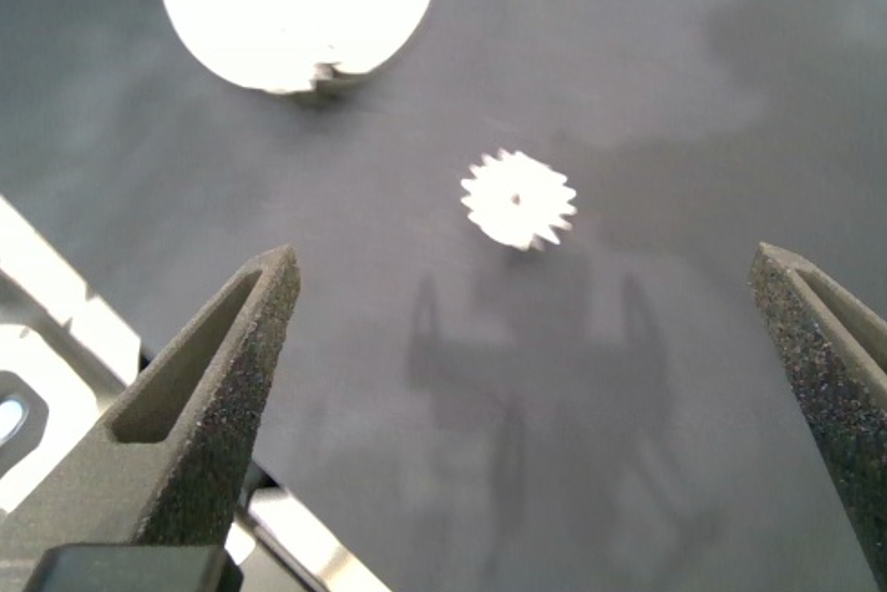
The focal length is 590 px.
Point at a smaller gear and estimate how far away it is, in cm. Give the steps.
Location: (520, 196)
Opposite edges: (497, 242), (537, 162)
Apparent span = √((537 − 497)² + (242 − 162)²) = 89 px
True span ≈ 4.1 cm
Depth = focal length × true span / apparent span = 590 × 4.1 / 89 = 27.2 cm
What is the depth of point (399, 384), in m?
0.31
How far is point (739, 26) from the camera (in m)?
0.28
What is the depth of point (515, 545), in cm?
31.1
